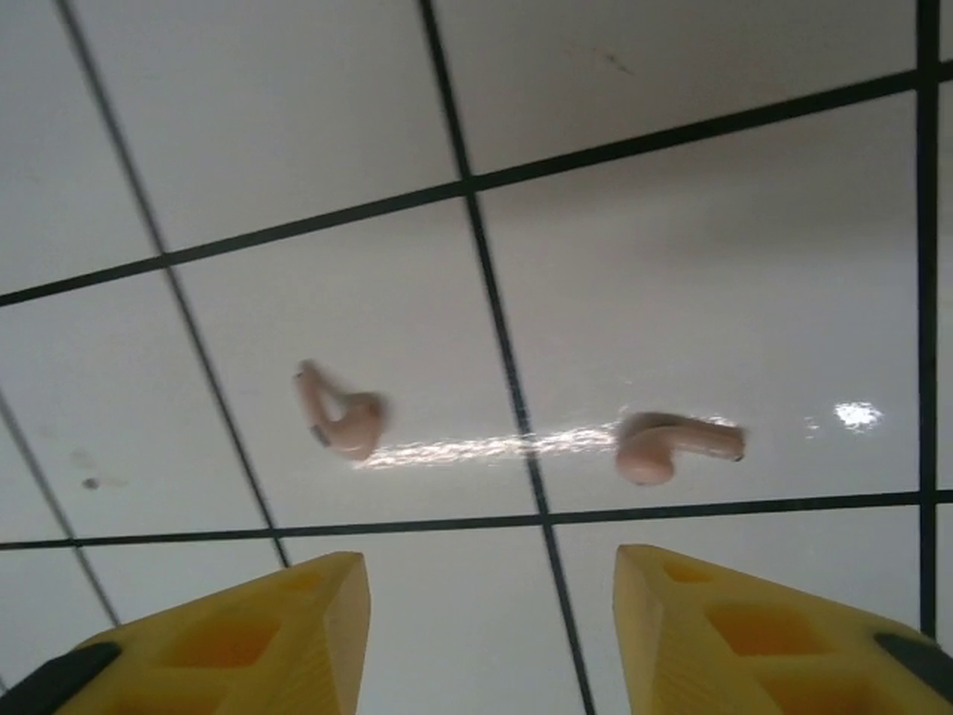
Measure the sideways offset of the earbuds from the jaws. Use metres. 0.042 left
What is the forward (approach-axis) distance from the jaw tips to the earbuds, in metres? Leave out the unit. 0.083
